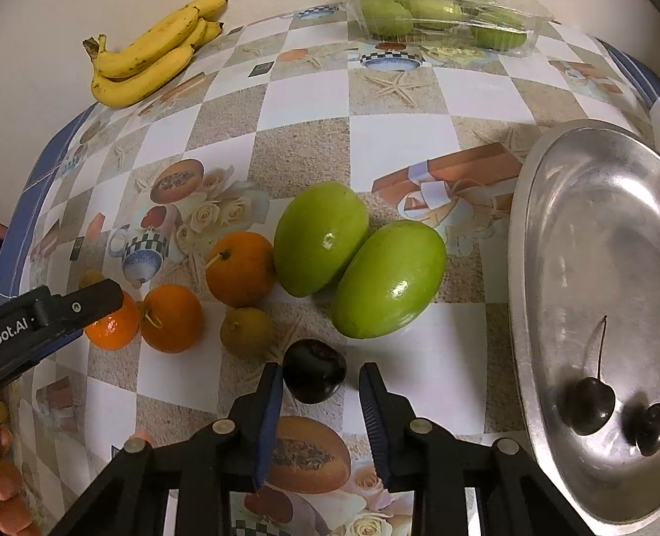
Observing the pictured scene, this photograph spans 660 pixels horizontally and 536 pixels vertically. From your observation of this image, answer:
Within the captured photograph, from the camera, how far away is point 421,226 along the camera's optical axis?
0.115m

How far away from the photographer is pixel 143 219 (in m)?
0.195

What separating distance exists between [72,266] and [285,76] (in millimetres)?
265

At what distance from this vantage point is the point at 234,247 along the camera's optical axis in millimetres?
133

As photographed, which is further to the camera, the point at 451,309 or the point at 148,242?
the point at 148,242

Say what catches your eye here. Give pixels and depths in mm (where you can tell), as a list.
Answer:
- small brownish fruit [246,329]: 125 mm
- metal tray [608,194]
- dark cherry [315,373]: 114 mm

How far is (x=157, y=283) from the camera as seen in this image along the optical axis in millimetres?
172

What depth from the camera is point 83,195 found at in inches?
9.44

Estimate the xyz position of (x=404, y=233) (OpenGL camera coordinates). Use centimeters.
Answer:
(2.9, 1.4, -11.3)

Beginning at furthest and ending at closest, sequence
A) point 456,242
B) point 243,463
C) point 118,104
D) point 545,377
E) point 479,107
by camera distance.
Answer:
point 118,104 → point 479,107 → point 456,242 → point 545,377 → point 243,463

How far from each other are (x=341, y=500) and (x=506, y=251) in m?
0.148

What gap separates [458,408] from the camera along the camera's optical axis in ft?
0.374

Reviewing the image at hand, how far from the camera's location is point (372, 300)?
0.109 m

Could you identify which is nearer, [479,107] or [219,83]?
[479,107]

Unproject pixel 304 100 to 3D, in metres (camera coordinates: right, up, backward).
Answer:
(-0.017, 0.126, -0.195)

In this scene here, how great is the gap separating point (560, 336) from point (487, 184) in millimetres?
91

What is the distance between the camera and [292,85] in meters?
0.206

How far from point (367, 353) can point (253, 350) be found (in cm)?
5.2
